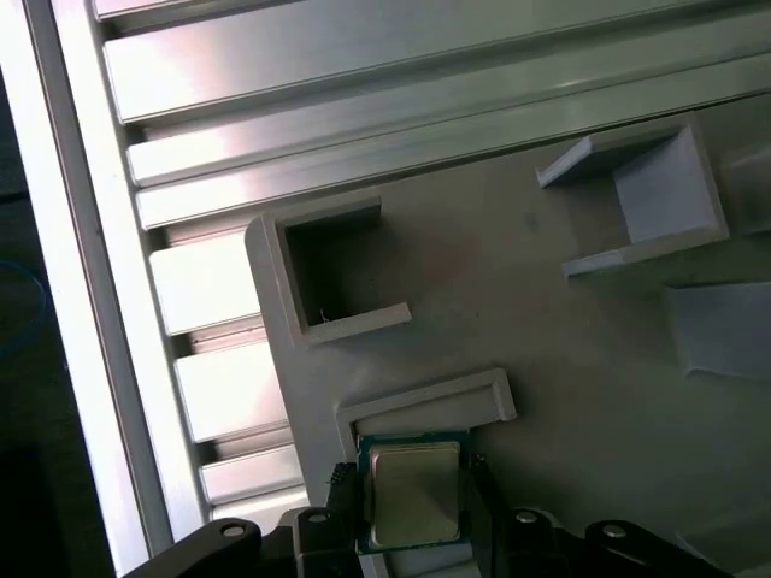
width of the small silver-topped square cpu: 2.7 centimeters
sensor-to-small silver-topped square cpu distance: 14.5 centimeters
